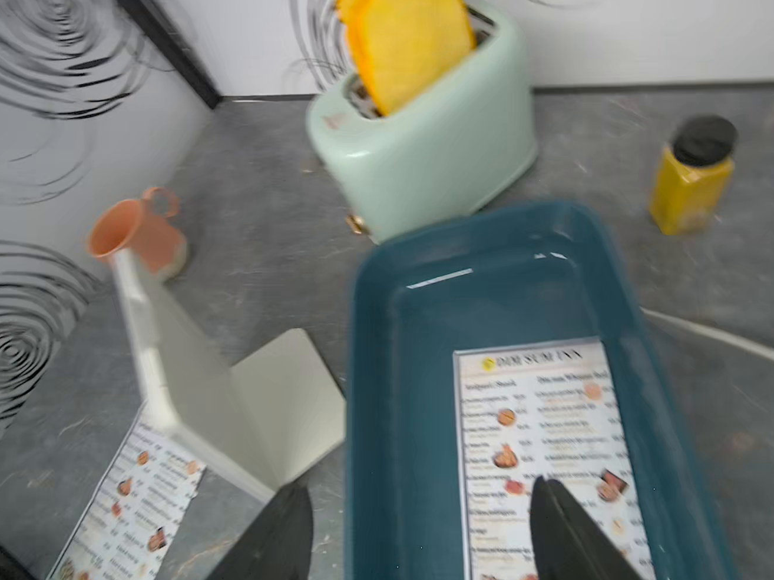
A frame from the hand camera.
Input: The dark teal bin located at (523, 299) stays where it is. Does the translucent white menu holder located at (276, 419) need to be moved left or right to reach it?
Output: right
Input: Given that the mint toaster won't move, must the translucent white menu holder located at (276, 419) go left or right to reach it?
Output: right
Input: The dark teal bin located at (523, 299) remains still. In the picture, must the translucent white menu holder located at (276, 419) travel down or up to get to it?
Output: up
Input: Vertically in the frame, which direction is the mint toaster from the dark teal bin located at (523, 299): down or up?
Output: up
